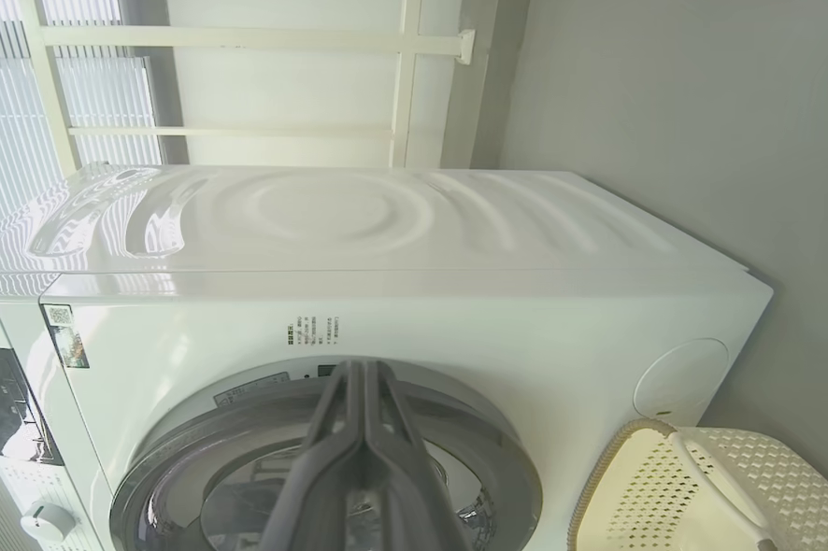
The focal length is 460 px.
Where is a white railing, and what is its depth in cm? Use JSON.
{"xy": [403, 43], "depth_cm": 112.0}
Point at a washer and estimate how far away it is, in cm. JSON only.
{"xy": [146, 318], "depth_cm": 39.4}
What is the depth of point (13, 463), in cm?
49.5
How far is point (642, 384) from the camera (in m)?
0.489
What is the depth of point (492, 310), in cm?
42.0
